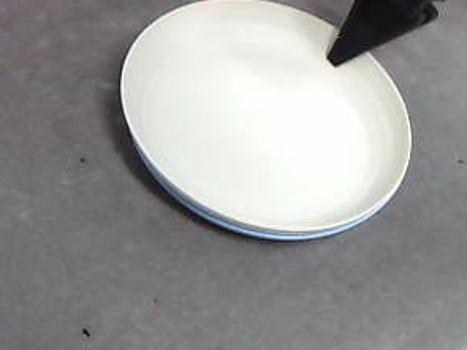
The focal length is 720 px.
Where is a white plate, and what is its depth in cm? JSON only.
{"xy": [284, 144], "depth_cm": 51.7}
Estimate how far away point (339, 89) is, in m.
0.562
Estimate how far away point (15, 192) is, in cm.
43.9
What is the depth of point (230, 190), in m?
0.481
